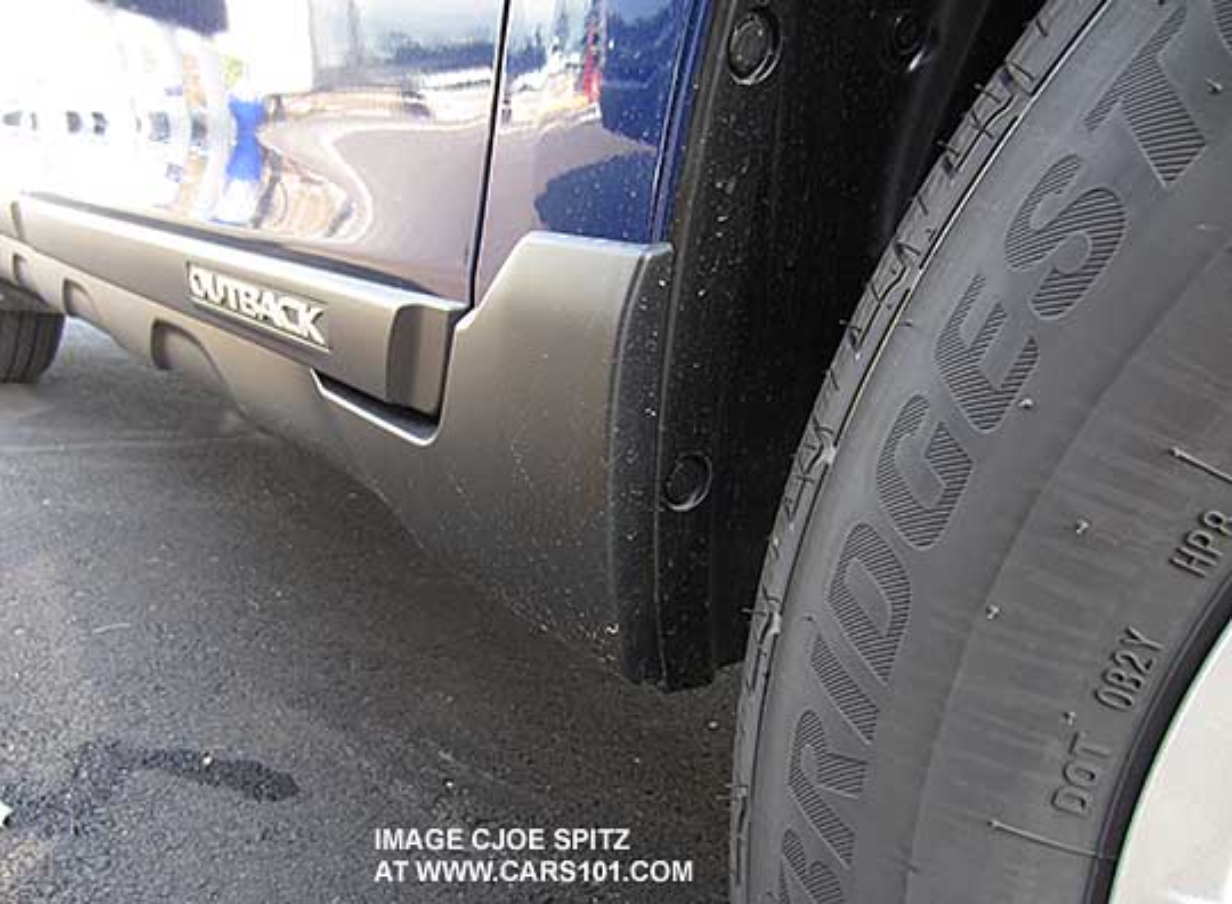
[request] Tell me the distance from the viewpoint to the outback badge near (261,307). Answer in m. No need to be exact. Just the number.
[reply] 1.8
